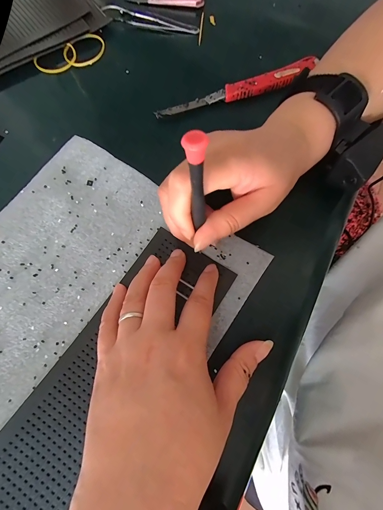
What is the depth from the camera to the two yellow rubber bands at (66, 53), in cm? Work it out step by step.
Edges: (39, 71), (105, 42)
Real size across the line of sight ≈ 8.5 cm
Size in pixels = sqrt((105 - 39)^2 + (71 - 42)^2) = 72 px
Focal length ≈ 260 px
Depth = focal length * real size / size in pixels = 260 * 8.5 / 72 = 30.7 cm
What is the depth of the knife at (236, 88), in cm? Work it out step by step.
Edges: (156, 117), (316, 64)
Real size across the line of sight ≈ 18.0 cm
Size in pixels = sqrt((316 - 156)^2 + (117 - 64)^2) = 169 px
Depth = focal length * real size / size in pixels = 260 * 18.0 / 169 = 27.7 cm
